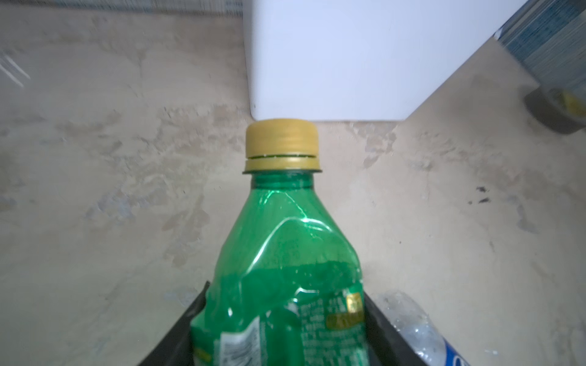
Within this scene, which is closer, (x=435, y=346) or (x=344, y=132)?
(x=435, y=346)

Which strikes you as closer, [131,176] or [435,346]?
[435,346]

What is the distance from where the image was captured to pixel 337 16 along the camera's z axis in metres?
0.184

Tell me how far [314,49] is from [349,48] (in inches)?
1.46

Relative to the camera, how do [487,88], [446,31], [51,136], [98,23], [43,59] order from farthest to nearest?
[487,88]
[98,23]
[43,59]
[51,136]
[446,31]

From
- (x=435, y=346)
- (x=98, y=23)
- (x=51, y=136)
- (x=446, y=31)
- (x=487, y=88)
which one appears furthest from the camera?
(x=487, y=88)

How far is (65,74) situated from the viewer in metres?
0.286

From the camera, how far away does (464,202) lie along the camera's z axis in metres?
0.298

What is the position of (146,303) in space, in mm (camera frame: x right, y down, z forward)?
(-125, 110, 190)

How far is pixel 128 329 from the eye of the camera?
18.0cm

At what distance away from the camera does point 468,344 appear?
0.218 metres

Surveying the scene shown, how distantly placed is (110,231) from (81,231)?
2.7cm

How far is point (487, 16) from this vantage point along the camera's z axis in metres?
0.205

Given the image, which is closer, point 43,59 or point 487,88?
point 43,59

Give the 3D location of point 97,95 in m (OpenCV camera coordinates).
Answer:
(-0.249, -0.103, 0.279)

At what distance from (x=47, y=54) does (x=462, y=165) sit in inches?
25.48

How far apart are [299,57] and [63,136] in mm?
292

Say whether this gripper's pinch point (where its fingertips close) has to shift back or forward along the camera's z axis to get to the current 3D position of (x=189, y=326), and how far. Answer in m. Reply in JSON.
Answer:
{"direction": "back", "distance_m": 0.024}

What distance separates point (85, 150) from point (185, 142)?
0.110 m

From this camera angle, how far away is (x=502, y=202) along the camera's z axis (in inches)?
12.18

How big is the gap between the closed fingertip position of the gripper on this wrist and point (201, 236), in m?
0.154

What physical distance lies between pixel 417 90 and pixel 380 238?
19.8 cm

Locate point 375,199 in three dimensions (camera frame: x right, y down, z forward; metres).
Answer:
(0.128, 0.028, 0.277)

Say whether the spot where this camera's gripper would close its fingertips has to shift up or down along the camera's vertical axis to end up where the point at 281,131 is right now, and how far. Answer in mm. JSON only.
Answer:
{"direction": "up", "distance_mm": 68}

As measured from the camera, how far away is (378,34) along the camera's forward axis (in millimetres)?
205

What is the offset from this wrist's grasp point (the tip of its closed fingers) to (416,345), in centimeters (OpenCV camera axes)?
(10.6, 7.1, 6.4)

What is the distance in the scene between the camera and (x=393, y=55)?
22.9 cm
